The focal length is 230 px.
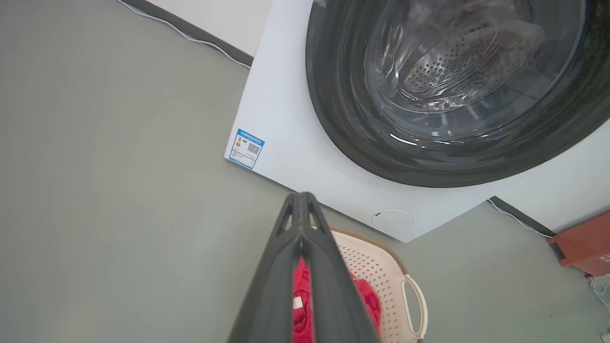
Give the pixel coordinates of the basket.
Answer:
(376, 267)

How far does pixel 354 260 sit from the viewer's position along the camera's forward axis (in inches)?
18.26
